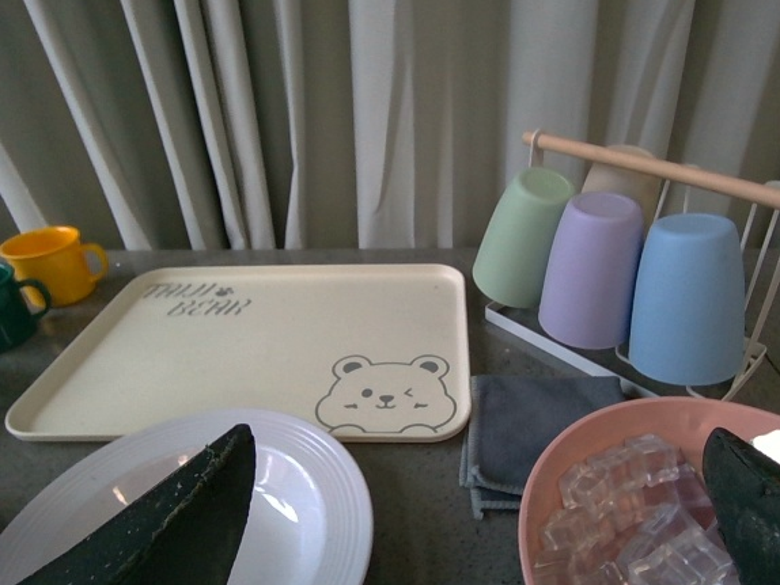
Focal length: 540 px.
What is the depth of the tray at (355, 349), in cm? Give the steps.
Real size: about 38.3 cm
Edges: (61, 352), (468, 352)
Apparent size = 468 - 61 = 407 px
Depth = focal length * real size / apparent size = 540 * 38.3 / 407 = 50.8 cm
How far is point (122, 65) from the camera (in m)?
0.600
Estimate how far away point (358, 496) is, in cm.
33.7
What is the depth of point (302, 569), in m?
0.319
